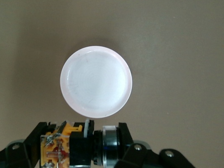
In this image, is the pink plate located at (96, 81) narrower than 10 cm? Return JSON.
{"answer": false}
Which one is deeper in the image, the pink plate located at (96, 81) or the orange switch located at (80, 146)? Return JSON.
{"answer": "pink plate"}
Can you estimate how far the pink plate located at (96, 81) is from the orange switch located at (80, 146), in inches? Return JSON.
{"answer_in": 12}
